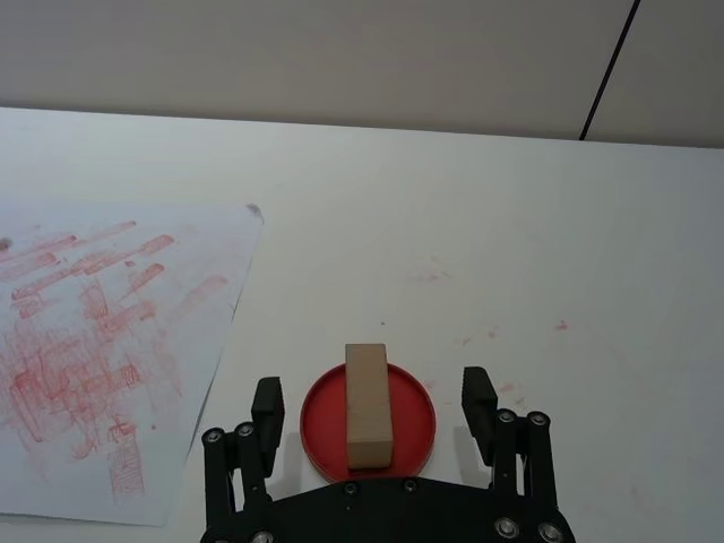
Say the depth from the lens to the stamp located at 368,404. The distance between the lens and the stamp located at 368,404 is 7.6 inches.
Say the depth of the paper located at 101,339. The distance between the lens and the paper located at 101,339 is 9.9 inches.
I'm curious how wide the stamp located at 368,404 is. The true width of the stamp located at 368,404 is 0.8 inches.
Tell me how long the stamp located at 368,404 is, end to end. The longest measurement of the stamp located at 368,404 is around 2.2 inches.
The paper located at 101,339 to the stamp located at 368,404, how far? The distance separating the paper located at 101,339 and the stamp located at 368,404 is roughly 6.4 inches.
